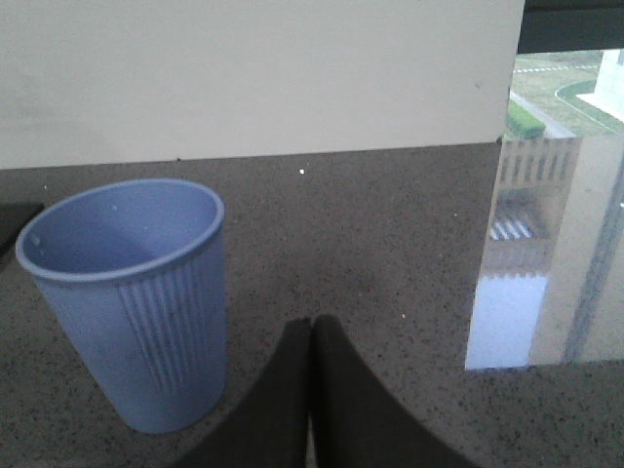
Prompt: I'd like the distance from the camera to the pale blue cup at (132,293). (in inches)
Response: 6.9in

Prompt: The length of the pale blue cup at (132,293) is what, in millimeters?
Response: 117mm

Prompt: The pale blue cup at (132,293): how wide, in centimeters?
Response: 7.2cm

